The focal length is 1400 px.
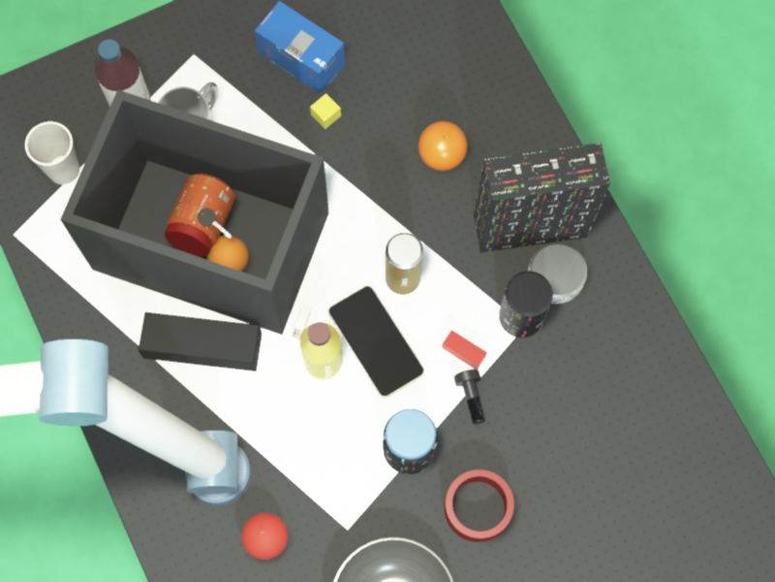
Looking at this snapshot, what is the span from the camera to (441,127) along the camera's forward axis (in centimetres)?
207.1

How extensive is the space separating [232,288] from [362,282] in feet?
0.817

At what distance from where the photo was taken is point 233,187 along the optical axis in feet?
6.880

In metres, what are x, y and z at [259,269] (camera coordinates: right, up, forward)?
(-0.190, 0.032, 2.069)

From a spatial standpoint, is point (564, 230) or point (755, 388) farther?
point (755, 388)

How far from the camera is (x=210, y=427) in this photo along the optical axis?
2004mm

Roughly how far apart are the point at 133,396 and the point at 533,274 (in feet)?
2.137

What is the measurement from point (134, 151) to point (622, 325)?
29.79 inches

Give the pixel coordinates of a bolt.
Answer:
[471, 393]

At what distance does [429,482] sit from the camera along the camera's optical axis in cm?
198.3

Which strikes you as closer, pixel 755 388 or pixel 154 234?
pixel 154 234

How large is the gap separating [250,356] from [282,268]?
18.4 centimetres

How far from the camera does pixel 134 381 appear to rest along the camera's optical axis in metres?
2.022

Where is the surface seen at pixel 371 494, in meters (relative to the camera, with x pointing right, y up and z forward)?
(-0.023, -0.287, 1.976)

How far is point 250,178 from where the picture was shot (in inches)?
80.07

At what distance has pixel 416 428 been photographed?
1884 mm

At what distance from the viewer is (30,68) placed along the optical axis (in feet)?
7.103

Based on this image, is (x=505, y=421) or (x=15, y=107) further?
(x=15, y=107)
